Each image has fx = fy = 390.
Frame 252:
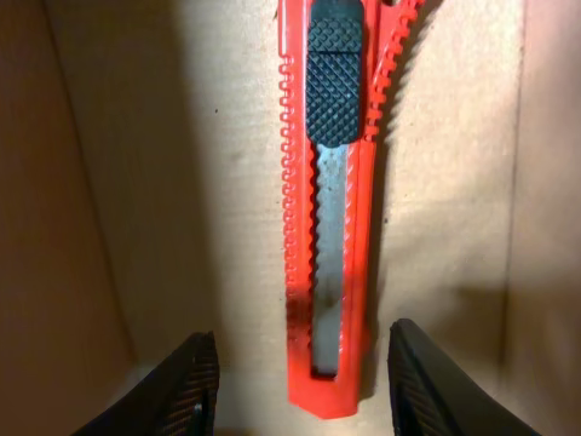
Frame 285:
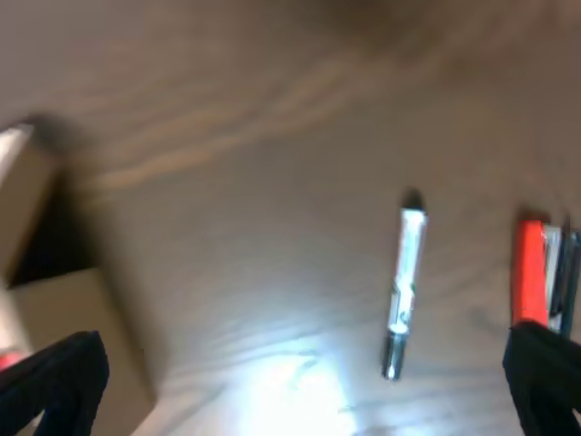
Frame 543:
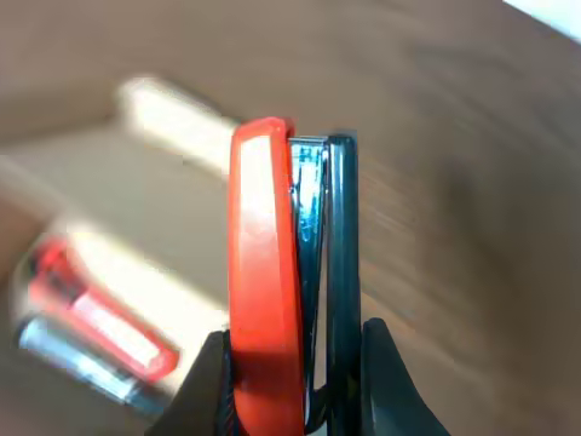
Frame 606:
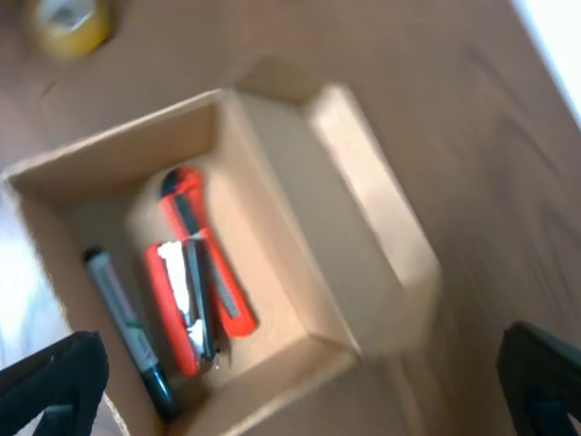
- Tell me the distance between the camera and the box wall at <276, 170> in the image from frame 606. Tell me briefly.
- 27.0 centimeters from the camera.
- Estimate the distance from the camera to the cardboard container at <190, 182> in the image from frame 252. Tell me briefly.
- 12.2 centimeters or so.
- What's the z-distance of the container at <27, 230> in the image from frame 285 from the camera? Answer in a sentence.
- The camera is 29.1 centimeters from the container at <27, 230> in the image from frame 285.
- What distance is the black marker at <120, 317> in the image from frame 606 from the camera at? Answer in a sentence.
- It's 30.0 centimeters away.
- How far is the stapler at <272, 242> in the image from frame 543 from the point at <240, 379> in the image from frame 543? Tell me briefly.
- ~3.0 centimeters
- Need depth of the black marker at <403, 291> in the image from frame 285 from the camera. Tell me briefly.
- Close to 30.1 centimeters.
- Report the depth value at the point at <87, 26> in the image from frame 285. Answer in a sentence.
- It's roughly 32.6 centimeters from the lens.
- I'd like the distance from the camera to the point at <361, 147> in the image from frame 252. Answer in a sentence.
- It's roughly 9.9 centimeters from the lens.
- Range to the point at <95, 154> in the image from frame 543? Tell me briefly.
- 34.6 centimeters or so.
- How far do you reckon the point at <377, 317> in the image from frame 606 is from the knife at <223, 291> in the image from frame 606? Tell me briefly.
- Approximately 12.4 centimeters.
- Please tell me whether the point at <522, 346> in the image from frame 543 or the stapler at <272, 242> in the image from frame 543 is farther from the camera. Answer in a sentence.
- The point at <522, 346> in the image from frame 543 lies farther out.
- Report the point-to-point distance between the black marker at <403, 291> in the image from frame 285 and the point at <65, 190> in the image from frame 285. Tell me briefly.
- Somewhere around 29.4 centimeters.
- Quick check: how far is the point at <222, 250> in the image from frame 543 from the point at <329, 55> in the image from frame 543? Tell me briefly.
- 20.9 centimeters
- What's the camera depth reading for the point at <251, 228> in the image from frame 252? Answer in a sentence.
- The depth is 12.4 centimeters.
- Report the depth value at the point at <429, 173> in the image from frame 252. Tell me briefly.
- Looks like 11.2 centimeters.
